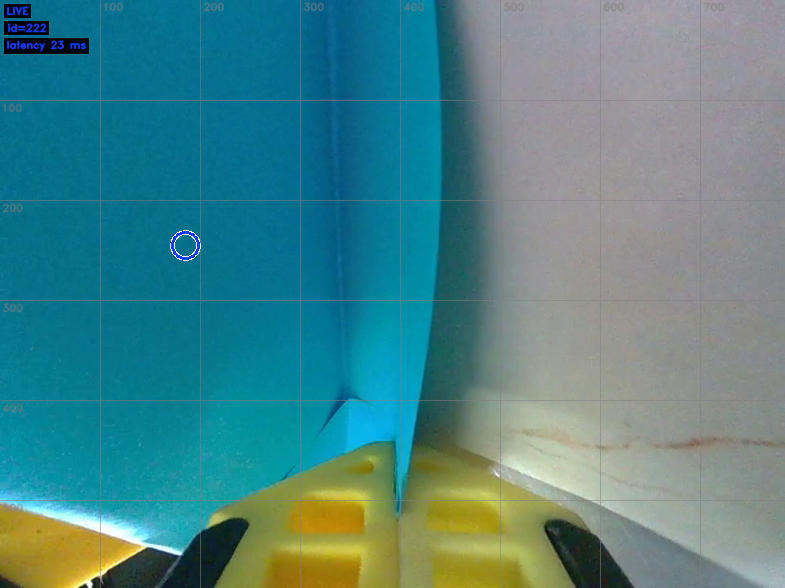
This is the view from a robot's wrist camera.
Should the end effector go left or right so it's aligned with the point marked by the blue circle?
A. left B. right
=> A.
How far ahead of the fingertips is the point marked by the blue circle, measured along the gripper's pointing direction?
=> 0.013m.
